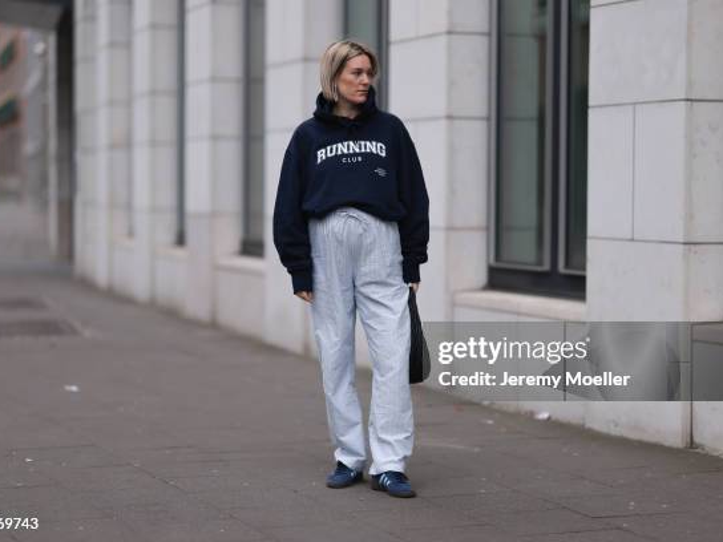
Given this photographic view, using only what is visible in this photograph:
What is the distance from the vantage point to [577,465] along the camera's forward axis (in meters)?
10.5

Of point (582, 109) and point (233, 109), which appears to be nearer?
point (582, 109)

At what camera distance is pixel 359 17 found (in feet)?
56.3

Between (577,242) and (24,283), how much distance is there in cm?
1740

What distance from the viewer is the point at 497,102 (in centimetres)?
1422

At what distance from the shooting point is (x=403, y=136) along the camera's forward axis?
955 cm

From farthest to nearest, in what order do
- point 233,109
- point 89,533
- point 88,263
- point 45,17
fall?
point 45,17 > point 88,263 > point 233,109 > point 89,533

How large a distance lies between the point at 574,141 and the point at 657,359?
7.22 feet

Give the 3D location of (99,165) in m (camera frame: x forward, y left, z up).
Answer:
(29.18, 3.44, 1.39)

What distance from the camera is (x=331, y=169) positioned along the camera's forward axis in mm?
9376

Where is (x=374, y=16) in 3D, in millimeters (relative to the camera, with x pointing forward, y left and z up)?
(16698, -95, 1908)

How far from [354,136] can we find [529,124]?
4538 mm

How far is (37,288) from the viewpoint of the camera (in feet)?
92.3

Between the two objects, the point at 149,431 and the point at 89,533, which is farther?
the point at 149,431

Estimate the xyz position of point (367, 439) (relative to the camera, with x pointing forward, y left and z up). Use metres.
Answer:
(11.68, -0.03, -0.88)

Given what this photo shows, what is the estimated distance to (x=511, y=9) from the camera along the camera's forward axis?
553 inches

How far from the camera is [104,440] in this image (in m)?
11.5

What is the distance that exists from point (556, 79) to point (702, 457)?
3.34 m

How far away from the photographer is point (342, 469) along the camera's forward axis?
9.74 m

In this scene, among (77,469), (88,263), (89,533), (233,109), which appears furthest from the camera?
(88,263)

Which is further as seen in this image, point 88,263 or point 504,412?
point 88,263

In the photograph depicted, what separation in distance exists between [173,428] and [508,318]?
7.64 feet

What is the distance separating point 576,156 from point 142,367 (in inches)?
179
